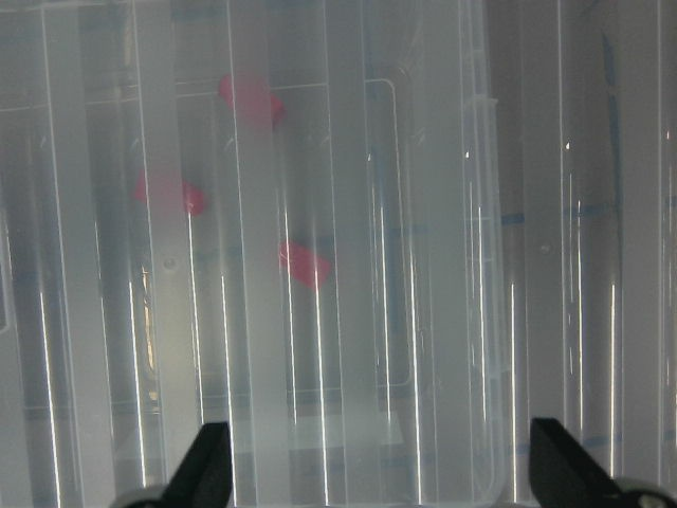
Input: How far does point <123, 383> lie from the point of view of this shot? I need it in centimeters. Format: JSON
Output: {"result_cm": 32.1}
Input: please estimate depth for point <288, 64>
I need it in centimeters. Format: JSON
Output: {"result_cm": 30.7}
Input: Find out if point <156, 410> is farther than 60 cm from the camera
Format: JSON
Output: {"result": false}
